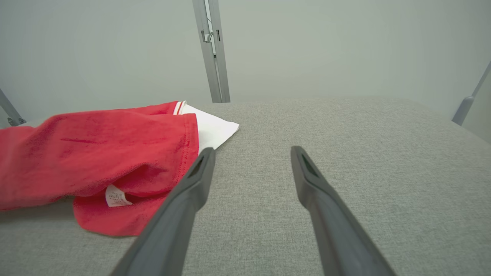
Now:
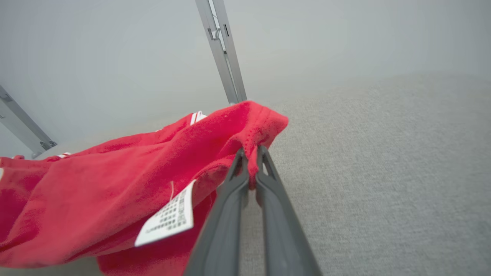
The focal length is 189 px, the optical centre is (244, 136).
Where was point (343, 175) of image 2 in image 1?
hidden
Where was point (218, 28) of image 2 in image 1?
[210, 32]
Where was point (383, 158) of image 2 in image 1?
[331, 155]
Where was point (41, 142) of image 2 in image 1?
[9, 118]
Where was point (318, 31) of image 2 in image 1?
[300, 49]
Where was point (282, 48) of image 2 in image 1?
[268, 60]
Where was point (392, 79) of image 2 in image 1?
[354, 98]
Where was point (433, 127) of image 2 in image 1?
[375, 137]
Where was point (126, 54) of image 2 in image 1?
[117, 41]
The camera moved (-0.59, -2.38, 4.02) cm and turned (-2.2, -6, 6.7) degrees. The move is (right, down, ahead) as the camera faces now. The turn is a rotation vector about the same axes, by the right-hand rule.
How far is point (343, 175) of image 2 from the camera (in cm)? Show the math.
Match in image 1: hidden, so can't triangulate
Depth ≈ 20.1 cm
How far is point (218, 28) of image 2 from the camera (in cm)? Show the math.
Match in image 1: (210, 32)
Lens distortion: small
Corrected for the turn = (210, 32) rotated by (2.2, 6, -6.7) degrees = (217, 28)
Disparity in x = 217 − 218 = -1 px, too small to triangulate
Depth ≈ 59.3 cm
